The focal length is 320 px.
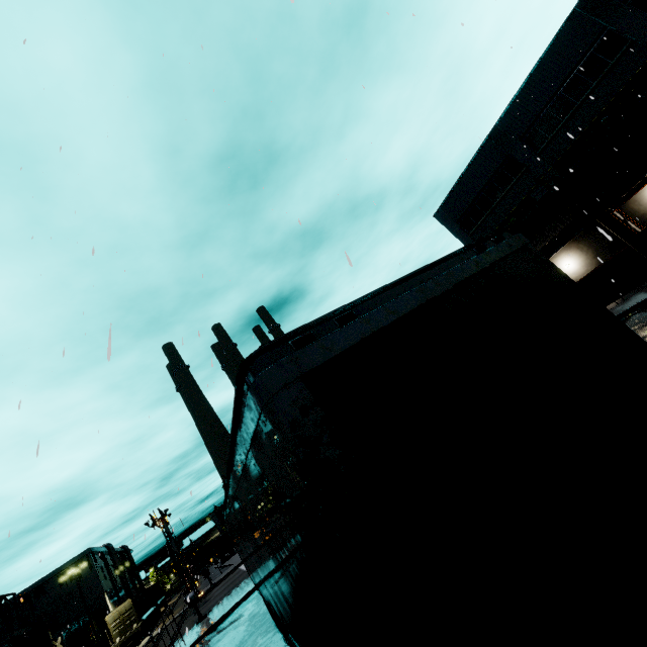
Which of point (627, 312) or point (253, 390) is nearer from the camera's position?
point (253, 390)

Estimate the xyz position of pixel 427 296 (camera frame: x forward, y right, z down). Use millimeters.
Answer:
(2014, 645, -167)

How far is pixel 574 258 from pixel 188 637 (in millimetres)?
36089

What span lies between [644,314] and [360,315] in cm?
1736

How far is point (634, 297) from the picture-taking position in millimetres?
16031

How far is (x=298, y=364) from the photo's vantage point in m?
1.53

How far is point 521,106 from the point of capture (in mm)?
24188

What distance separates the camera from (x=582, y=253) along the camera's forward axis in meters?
24.6

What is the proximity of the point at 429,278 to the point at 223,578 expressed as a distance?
43032mm

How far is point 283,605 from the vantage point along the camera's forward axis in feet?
17.3

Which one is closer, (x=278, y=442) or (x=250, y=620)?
(x=278, y=442)

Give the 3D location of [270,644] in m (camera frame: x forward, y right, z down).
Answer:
(10.55, -1.73, 10.47)

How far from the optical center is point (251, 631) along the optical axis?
43.2ft

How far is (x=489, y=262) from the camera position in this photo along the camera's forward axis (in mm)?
2395

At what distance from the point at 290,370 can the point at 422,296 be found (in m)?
0.99

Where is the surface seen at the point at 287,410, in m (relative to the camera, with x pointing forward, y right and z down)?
(1.43, -0.16, 0.39)

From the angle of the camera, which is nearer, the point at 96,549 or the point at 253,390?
the point at 253,390

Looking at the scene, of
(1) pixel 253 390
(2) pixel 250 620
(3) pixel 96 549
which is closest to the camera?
(1) pixel 253 390

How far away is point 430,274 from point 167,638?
35546 millimetres

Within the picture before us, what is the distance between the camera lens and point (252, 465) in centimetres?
238

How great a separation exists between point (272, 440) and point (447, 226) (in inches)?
1351

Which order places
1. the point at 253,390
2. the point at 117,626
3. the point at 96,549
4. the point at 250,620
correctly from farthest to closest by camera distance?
the point at 96,549 → the point at 117,626 → the point at 250,620 → the point at 253,390

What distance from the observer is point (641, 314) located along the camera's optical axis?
1364 cm
